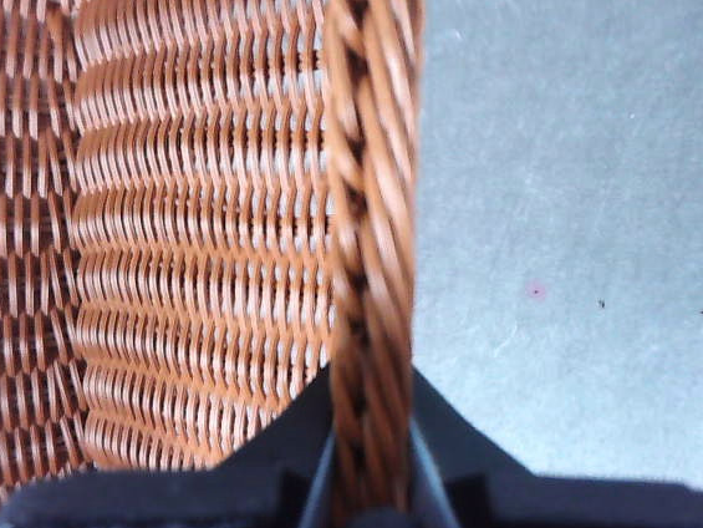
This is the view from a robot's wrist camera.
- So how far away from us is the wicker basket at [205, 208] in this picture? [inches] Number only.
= 7.5
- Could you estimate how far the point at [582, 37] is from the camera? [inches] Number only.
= 13.5
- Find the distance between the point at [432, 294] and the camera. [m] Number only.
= 0.366
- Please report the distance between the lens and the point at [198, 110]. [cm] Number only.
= 19.1
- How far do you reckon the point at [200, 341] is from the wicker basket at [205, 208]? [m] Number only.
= 0.045
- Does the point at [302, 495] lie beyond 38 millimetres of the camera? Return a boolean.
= True
